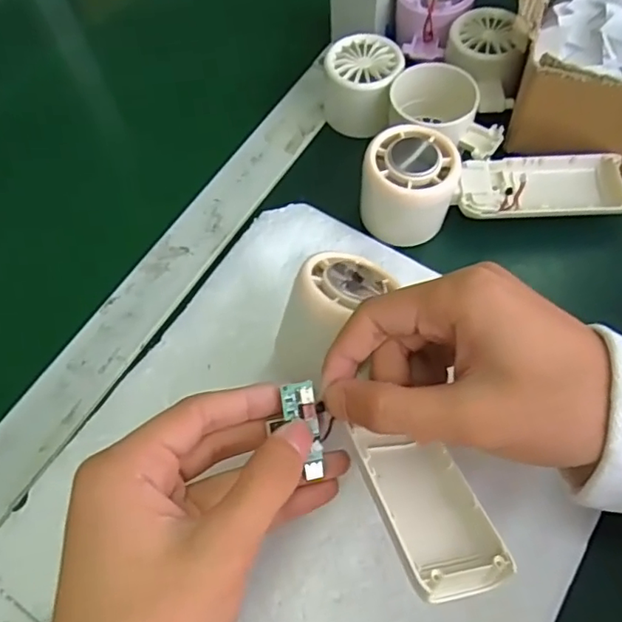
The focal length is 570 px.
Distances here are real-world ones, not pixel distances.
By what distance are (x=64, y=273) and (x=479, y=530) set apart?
0.79 metres

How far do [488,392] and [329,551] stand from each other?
4.95 inches

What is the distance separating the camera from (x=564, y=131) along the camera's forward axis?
0.36 metres

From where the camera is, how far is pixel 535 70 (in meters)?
0.34

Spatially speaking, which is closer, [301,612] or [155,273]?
[301,612]

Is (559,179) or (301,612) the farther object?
(559,179)

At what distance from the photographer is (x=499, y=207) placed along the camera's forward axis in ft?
1.15

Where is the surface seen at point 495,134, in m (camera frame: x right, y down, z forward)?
(0.121, -0.116, 0.377)

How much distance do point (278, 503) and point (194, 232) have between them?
0.22 metres

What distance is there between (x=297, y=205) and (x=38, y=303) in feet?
2.05

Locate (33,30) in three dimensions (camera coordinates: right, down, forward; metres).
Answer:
(-0.350, -0.354, 0.724)

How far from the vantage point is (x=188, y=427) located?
22.4 centimetres

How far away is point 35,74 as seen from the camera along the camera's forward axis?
2.470 ft

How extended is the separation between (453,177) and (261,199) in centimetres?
13.3

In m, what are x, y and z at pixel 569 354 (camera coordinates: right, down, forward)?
(0.096, 0.016, 0.213)

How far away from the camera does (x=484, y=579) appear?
0.21m

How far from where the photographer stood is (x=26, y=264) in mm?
828

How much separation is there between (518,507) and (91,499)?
0.20 m

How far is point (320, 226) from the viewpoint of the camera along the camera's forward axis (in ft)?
1.21

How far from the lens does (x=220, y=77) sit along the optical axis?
0.91 metres

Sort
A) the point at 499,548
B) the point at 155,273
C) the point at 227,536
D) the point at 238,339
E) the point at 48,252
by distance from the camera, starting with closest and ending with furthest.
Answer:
the point at 227,536, the point at 499,548, the point at 238,339, the point at 155,273, the point at 48,252

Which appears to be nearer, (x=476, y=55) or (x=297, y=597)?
(x=297, y=597)

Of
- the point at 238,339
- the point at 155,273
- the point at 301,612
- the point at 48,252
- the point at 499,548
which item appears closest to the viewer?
the point at 499,548
